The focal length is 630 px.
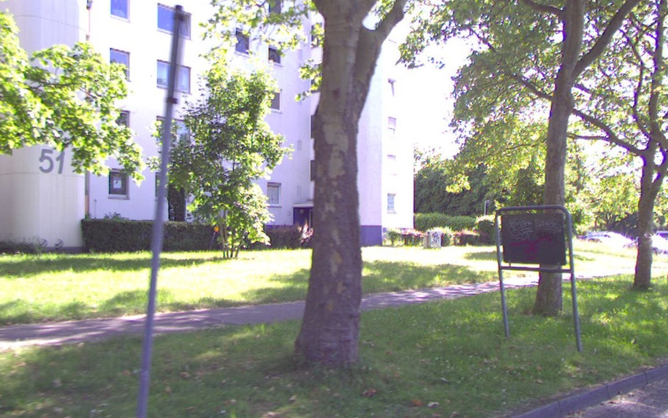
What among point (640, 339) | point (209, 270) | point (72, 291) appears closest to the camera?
point (640, 339)

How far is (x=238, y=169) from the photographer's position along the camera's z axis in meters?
20.0

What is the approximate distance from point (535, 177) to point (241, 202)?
2248 centimetres

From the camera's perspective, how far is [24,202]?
21.6 m

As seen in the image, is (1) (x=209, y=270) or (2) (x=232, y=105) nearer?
(1) (x=209, y=270)

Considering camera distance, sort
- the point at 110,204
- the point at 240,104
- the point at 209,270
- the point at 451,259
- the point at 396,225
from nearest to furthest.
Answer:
the point at 209,270
the point at 240,104
the point at 451,259
the point at 110,204
the point at 396,225

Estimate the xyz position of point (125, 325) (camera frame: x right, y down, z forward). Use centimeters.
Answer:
(-292, 157, 848)

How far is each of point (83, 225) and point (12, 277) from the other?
11.2 m

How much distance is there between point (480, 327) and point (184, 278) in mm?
7562

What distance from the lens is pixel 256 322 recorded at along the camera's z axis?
8360 millimetres

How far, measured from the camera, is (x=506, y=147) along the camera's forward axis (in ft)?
93.9

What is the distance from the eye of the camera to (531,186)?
122ft

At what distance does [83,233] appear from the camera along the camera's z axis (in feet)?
76.5

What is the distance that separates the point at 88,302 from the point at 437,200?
58421 mm

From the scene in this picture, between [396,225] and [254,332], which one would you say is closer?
[254,332]

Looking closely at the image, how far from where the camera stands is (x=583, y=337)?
7523 mm

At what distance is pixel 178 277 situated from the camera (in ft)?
48.6

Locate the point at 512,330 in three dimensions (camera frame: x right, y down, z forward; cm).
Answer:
(231, 152, 840)

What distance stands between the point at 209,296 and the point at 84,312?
9.33 feet

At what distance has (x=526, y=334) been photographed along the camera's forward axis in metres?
8.59

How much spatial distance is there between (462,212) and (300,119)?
2893 centimetres

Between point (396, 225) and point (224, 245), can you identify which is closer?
point (224, 245)

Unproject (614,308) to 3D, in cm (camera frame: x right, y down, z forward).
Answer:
(486, 169, 1145)
